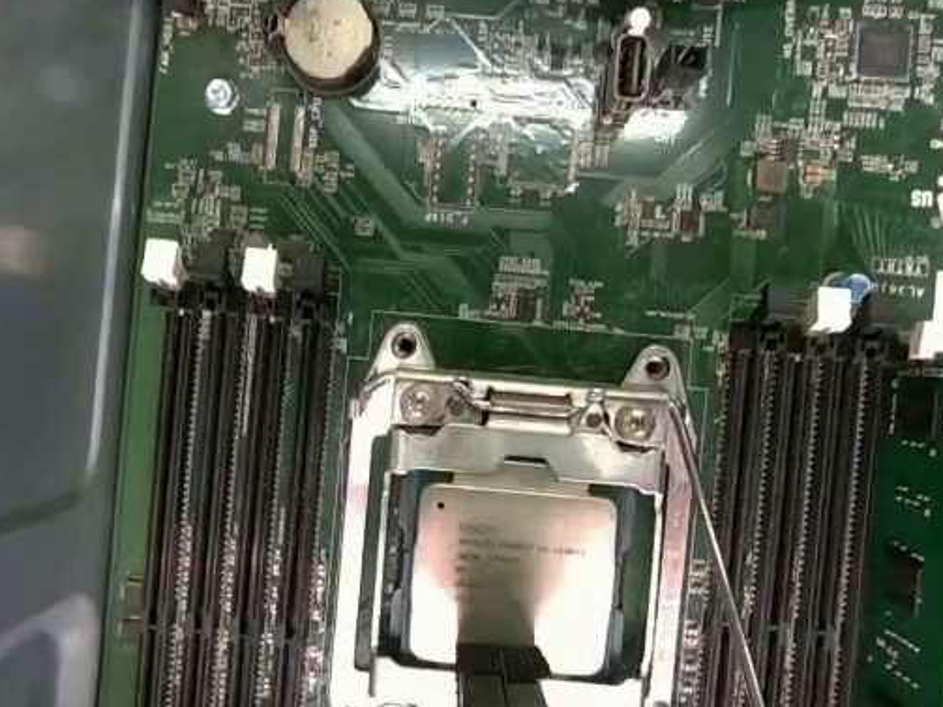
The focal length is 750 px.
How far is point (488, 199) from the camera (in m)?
0.166
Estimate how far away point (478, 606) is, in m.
0.158
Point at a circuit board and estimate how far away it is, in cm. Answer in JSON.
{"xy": [467, 199], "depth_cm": 16.6}
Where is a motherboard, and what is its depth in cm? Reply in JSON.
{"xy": [529, 222], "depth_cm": 16.5}
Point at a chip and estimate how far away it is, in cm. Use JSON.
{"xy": [883, 47], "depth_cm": 16.3}
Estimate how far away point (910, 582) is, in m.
0.143
